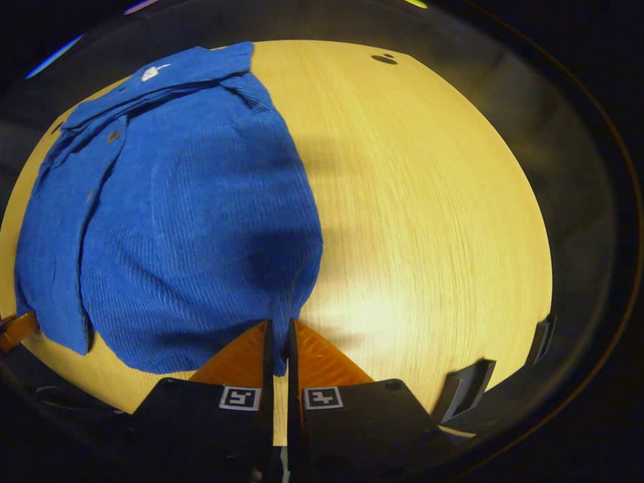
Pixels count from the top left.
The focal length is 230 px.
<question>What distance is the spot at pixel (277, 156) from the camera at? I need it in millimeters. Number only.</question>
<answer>169</answer>
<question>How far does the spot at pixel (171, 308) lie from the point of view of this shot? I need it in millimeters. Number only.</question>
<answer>118</answer>
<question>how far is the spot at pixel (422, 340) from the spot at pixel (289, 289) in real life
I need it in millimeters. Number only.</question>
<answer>118</answer>
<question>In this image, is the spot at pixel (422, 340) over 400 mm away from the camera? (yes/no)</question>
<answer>No</answer>
